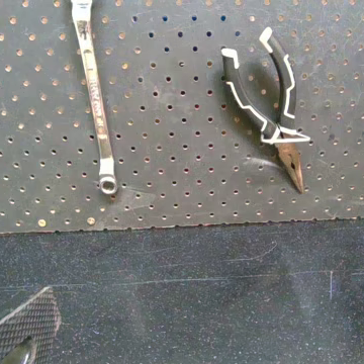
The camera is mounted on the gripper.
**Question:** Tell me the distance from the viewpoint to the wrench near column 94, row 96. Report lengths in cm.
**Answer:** About 30.5 centimeters.

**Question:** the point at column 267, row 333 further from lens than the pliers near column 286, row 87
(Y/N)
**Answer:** N.

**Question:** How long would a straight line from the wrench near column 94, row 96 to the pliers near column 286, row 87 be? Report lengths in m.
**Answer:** About 0.174 meters.

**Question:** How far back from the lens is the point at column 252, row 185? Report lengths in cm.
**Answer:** About 34.5 centimeters.

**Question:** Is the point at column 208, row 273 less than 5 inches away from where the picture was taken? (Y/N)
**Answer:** N.

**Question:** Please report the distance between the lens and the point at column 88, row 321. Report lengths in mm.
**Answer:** About 265 millimeters.

